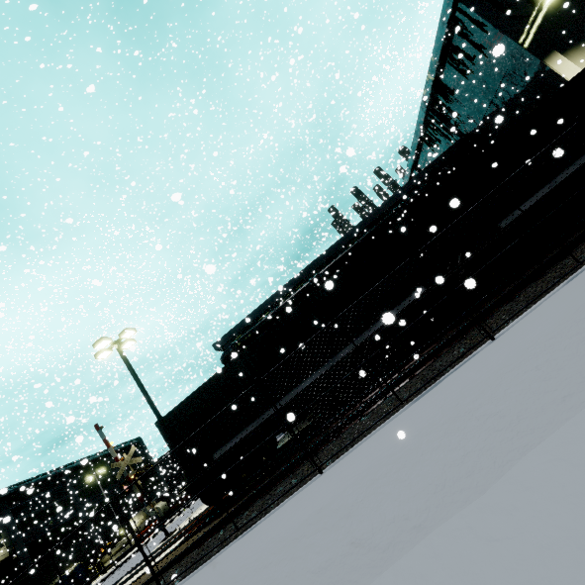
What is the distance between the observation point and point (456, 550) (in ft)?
5.46

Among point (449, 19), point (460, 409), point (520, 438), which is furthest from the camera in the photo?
point (449, 19)

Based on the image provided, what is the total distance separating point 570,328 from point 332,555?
3.84 metres

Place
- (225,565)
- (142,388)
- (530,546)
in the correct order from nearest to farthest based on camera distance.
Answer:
1. (530,546)
2. (225,565)
3. (142,388)

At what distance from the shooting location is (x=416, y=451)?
380 cm

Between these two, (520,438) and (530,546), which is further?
(520,438)

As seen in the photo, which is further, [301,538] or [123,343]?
[123,343]

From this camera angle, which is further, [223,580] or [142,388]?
[142,388]

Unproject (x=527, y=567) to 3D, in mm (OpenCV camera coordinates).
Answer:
(1018, 1195, 1306)

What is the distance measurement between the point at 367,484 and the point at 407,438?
2.75 ft

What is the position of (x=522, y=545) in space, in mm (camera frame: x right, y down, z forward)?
(1070, 1181, 1405)

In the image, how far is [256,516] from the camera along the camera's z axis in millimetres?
6152

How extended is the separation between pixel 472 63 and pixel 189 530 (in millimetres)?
33815

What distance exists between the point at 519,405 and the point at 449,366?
260cm

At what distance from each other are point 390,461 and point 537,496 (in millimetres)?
2647

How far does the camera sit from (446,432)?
3714 millimetres

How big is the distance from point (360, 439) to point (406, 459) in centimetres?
240

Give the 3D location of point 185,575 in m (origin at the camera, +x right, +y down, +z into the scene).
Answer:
(-2.17, 5.79, 6.37)

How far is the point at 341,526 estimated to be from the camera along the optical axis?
366 centimetres

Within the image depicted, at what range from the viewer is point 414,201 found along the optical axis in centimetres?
2838

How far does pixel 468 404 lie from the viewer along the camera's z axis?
386cm

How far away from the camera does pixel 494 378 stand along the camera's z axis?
3969mm

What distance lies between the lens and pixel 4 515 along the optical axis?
3650 centimetres
